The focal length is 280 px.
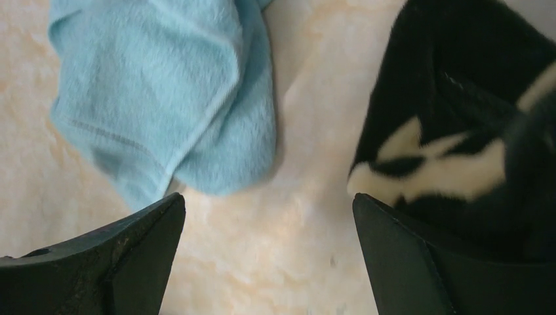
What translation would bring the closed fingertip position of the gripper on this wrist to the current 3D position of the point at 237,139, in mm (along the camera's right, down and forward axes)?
(-26, -35, 60)

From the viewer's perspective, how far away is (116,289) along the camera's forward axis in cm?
8.3

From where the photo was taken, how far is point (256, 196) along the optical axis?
0.22 meters

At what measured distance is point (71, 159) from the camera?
270 millimetres

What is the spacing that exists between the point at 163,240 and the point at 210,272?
13.5 centimetres

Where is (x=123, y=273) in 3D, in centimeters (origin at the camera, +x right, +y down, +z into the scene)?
(-4.8, 3.5, 8.7)

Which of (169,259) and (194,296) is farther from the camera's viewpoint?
(194,296)

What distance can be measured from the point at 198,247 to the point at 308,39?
18.8 cm

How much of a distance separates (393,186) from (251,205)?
113mm

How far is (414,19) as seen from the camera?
0.546ft

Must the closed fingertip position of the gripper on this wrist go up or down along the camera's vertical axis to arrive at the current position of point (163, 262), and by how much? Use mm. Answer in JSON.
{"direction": "down", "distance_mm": 23}

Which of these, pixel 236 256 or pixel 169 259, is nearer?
pixel 169 259

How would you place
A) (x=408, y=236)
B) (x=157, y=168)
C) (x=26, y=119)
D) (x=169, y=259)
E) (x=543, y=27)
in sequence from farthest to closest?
(x=26, y=119) > (x=157, y=168) > (x=543, y=27) > (x=169, y=259) > (x=408, y=236)

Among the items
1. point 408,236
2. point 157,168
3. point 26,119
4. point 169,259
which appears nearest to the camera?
point 408,236

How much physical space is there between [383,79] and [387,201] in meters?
0.07

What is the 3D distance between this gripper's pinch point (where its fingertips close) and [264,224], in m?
0.08

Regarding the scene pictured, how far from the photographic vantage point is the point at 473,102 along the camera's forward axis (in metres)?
0.16

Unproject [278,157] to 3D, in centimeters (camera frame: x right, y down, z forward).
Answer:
(0.1, -0.2, 21.5)

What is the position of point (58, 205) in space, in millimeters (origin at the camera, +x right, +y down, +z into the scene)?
(-218, 46, 277)

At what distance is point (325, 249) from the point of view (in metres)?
0.21

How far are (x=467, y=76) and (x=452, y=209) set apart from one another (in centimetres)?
8.8

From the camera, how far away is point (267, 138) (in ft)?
0.68

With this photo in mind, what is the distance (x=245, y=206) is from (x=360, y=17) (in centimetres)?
16.1

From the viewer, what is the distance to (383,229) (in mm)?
109

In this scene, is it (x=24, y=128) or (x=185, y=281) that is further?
(x=24, y=128)

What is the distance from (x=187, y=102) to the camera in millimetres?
201

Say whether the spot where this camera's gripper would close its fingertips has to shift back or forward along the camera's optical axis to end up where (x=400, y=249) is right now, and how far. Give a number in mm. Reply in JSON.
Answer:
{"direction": "back", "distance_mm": 54}
